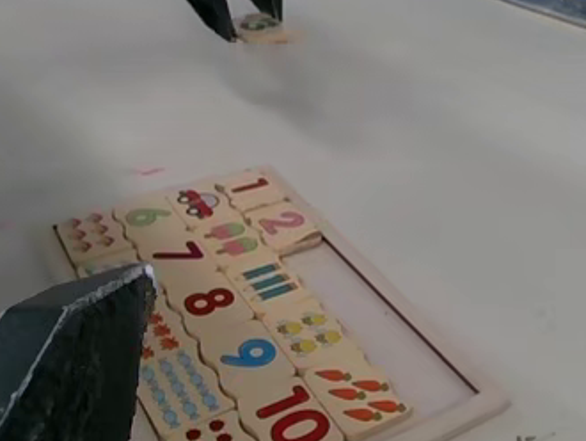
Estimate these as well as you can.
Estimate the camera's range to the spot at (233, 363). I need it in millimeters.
around 264 mm
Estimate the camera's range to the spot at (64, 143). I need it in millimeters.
around 419 mm
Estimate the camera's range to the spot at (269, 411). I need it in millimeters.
around 245 mm
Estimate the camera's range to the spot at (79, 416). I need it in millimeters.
around 75 mm
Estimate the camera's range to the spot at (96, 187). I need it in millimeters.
around 378 mm
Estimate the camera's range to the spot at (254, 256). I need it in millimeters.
around 322 mm
